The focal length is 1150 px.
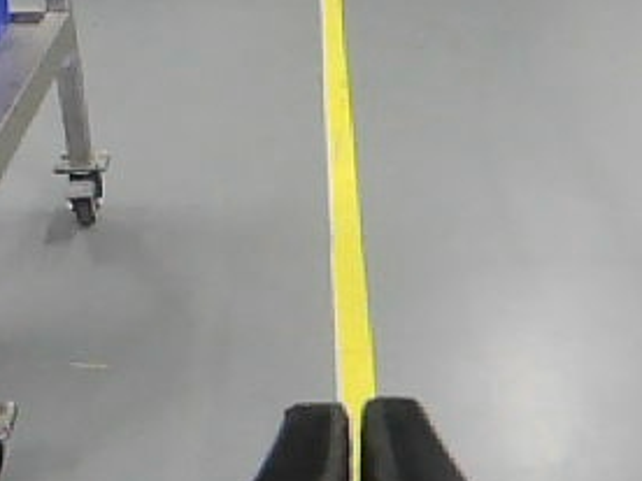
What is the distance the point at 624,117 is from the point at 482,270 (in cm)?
72.4

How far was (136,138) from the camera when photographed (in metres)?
2.42

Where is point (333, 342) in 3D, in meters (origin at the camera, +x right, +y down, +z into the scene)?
(0.020, 0.156, 1.759)

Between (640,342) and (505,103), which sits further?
(505,103)

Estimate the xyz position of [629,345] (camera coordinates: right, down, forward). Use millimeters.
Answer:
(463, 157, 1731)

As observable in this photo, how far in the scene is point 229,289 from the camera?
6.220ft

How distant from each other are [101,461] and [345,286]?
1.737 ft

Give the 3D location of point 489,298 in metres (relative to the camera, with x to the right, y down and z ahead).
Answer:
(0.272, 0.094, 1.855)

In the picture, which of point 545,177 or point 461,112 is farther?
point 461,112

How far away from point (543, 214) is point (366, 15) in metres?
1.16

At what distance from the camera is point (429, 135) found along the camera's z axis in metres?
2.40

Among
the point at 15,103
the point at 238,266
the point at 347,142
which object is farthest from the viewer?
the point at 347,142

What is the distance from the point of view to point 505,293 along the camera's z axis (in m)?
1.87

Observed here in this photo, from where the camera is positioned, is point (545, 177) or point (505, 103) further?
point (505, 103)

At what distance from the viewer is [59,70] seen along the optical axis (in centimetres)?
202.0

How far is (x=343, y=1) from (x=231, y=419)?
5.940ft

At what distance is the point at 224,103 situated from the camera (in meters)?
2.56

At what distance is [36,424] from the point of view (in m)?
1.61

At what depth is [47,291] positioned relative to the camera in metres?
1.91

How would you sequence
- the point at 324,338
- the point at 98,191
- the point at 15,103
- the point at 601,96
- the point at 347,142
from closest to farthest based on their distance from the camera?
1. the point at 15,103
2. the point at 324,338
3. the point at 98,191
4. the point at 347,142
5. the point at 601,96

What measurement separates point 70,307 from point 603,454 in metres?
0.86

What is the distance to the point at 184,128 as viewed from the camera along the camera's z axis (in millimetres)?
2446

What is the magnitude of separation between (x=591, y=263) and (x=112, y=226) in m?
0.85
